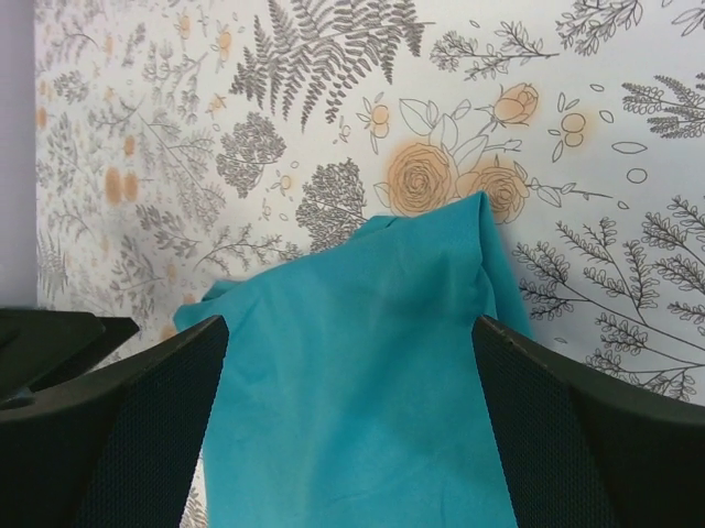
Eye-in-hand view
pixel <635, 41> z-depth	15.9 centimeters
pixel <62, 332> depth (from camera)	21.5 centimeters
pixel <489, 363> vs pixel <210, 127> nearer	Pixel <489, 363>
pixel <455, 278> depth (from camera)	18.0 centimeters
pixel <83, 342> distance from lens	21.8 centimeters
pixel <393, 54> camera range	22.3 centimeters
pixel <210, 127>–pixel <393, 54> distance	16.5 centimeters
